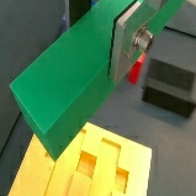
Between the board at x=42, y=175 and point x=179, y=112, the object deeper in the scene is point x=179, y=112.
Of point x=194, y=21 and point x=171, y=144, the camera is farther from point x=194, y=21.
The depth at point x=127, y=90 is 511 mm.
